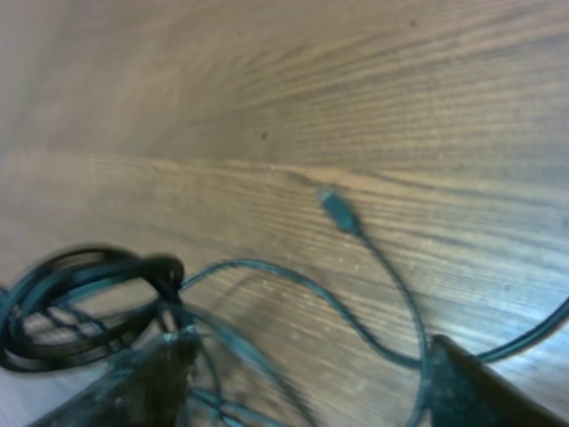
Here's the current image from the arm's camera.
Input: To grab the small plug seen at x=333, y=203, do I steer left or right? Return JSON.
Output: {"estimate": "right"}
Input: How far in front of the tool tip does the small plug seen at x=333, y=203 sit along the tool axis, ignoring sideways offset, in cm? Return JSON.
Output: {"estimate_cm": 17.8}
